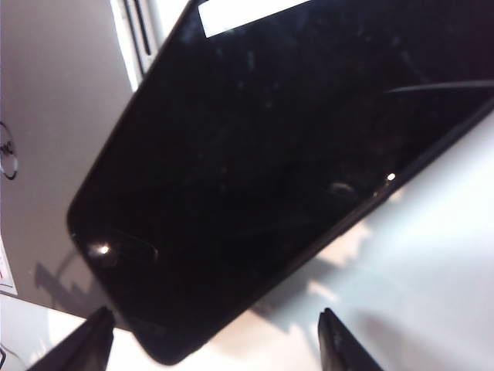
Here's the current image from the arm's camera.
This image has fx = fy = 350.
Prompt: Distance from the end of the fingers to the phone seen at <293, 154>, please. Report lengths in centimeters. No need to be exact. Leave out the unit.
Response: 5

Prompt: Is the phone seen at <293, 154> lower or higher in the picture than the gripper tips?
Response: higher

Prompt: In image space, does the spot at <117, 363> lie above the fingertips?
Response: no

